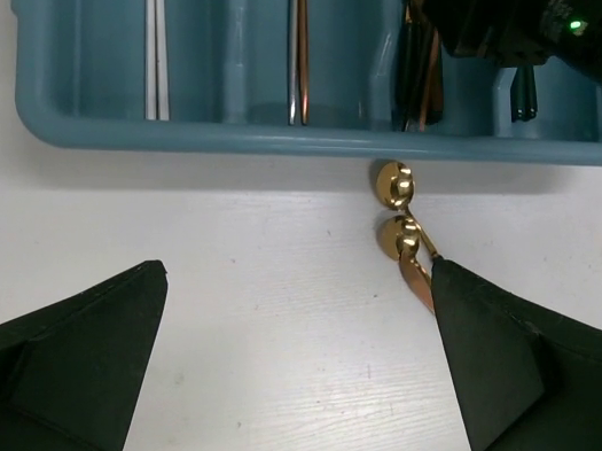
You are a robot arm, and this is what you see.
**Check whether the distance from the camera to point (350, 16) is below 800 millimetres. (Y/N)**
Y

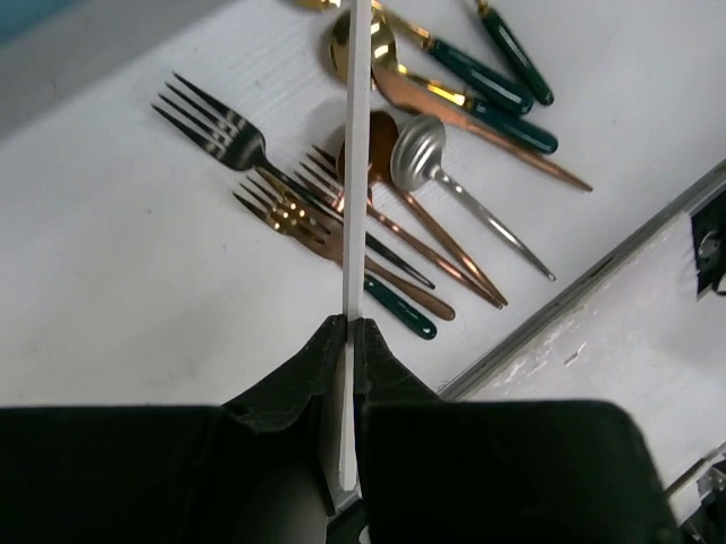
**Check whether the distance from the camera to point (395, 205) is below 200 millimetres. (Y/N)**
N

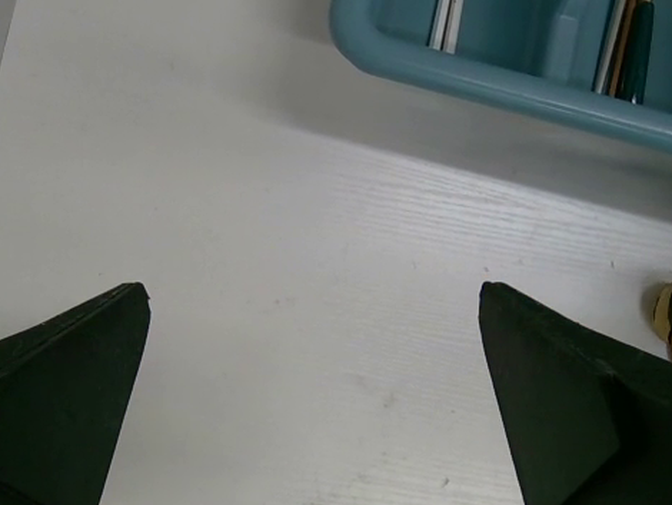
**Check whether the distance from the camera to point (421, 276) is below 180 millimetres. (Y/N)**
N

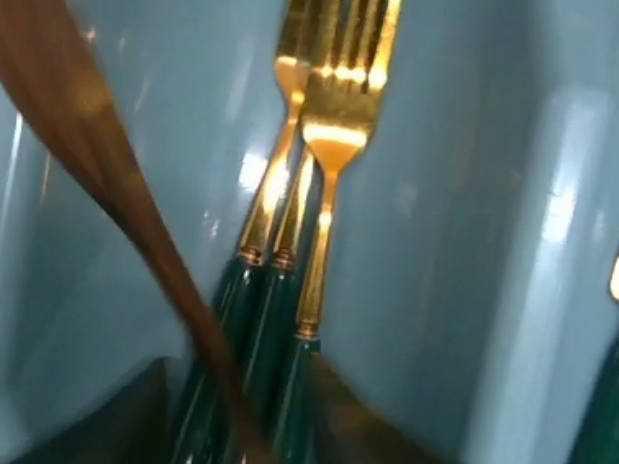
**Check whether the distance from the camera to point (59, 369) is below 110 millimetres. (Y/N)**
N

